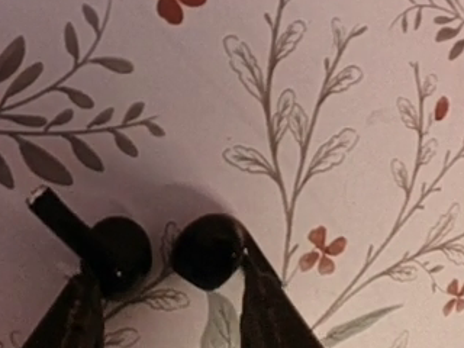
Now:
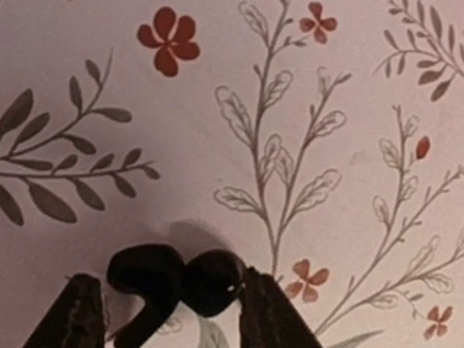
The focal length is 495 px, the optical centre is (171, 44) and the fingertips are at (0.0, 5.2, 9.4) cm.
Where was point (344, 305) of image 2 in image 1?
[362, 277]
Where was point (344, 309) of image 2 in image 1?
[362, 281]
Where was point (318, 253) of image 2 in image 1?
[335, 219]
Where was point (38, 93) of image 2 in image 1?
[30, 41]
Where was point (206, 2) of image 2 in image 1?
out of view
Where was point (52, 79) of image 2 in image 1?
[46, 25]
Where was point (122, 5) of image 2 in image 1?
out of view
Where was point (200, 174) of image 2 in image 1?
[208, 131]
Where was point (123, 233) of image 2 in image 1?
[123, 196]
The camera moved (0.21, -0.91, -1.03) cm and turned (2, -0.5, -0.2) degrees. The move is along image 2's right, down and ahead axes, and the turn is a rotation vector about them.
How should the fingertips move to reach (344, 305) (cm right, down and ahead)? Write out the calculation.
Same point in image 1: (362, 277)
Lens distortion: large, but it has little effect on this depth
Corrected for the turn = (362, 277) rotated by (-2, 0.5, 0.2) degrees = (369, 300)
Disparity in x = 369 − 344 = 25 px
Pixels from centre = 369 − 171 = 198 px
Depth = (focal length × move right − pixels from centre × move ahead) ÷ disparity = (495 × 0.21 − 198 × (-1.03)) ÷ 25 = (103.95 − (-203.94)) ÷ 25 = 307.89 ÷ 25 = 12.3 cm
Right of the camera ≈ 5.0 cm
Down from the camera ≈ 7.5 cm
From the fingertips = (right, down, depth) − fingertips = (5.0, 7.5, 12.3) − (0.0, 5.2, 9.4) = (5.0, 2.3, 2.9) cm
Would the fingertips close on that exact spot? no
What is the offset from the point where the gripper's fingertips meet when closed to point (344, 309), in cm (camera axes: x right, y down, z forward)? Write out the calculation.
Same point in image 1: (362, 281)
Lens distortion: large, but it has little effect on this depth
Corrected for the turn = (362, 281) rotated by (-2, 0.5, 0.2) degrees = (370, 304)
Disparity in x = 370 − 344 = 26 px
Pixels from centre = 370 − 171 = 199 px
Depth = (focal length × move right − pixels from centre × move ahead) ÷ disparity = (495 × 0.21 − 199 × (-1.03)) ÷ 26 = (103.95 − (-204.97)) ÷ 26 = 308.92 ÷ 26 = 11.9 cm
Right of the camera ≈ 4.8 cm
Down from the camera ≈ 7.4 cm
From the fingertips = (right, down, depth) − fingertips = (4.8, 7.4, 11.9) − (0.0, 5.2, 9.4) = (4.8, 2.2, 2.5) cm
Would the fingertips close on that exact spot? no
